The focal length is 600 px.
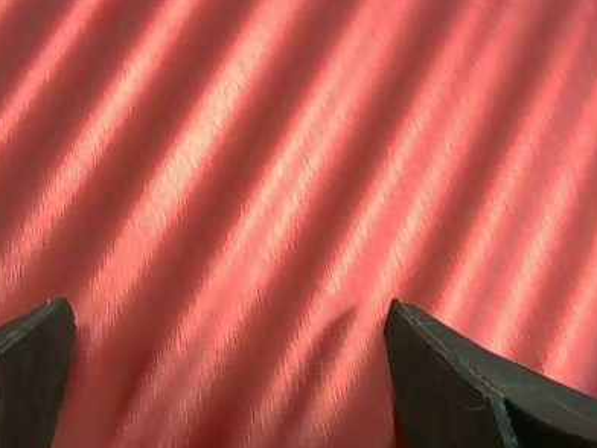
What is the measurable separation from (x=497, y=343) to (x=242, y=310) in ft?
0.210

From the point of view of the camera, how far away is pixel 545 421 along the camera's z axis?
7.6 cm

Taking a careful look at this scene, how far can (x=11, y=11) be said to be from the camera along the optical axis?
7.16 inches

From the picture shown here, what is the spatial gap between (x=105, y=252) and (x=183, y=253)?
0.021 meters

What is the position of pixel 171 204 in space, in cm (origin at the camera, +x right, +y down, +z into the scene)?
(-3.5, -0.5, 16.1)

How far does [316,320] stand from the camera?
0.152 metres

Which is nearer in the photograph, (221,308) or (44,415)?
(44,415)

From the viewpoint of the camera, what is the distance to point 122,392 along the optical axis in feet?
0.478

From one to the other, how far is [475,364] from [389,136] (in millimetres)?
82

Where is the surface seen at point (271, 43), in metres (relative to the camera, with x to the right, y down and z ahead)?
(-0.008, -0.053, 0.178)

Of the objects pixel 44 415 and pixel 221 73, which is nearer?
pixel 44 415

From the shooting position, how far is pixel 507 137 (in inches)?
6.62

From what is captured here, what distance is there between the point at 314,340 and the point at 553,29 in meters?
0.114

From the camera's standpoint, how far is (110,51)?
0.177 metres

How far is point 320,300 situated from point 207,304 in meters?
0.029

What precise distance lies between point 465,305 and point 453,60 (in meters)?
0.071

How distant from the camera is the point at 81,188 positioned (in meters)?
0.162

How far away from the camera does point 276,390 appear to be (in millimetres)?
146

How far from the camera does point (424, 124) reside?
169 millimetres

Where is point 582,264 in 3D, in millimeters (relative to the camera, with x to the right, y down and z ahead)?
(72, 10, 157)

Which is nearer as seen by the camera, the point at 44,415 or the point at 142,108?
the point at 44,415
